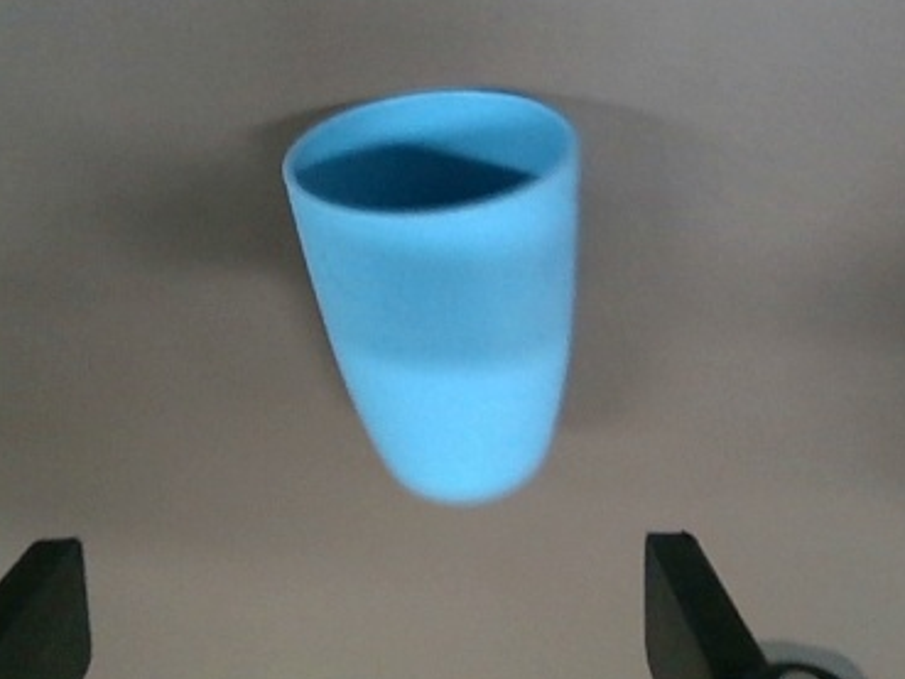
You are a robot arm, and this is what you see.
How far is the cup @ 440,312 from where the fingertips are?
about 96 mm
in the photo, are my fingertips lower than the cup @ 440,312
yes
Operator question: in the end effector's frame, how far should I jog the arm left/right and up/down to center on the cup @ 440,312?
14 mm to the right / 21 mm up
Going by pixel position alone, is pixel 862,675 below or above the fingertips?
below
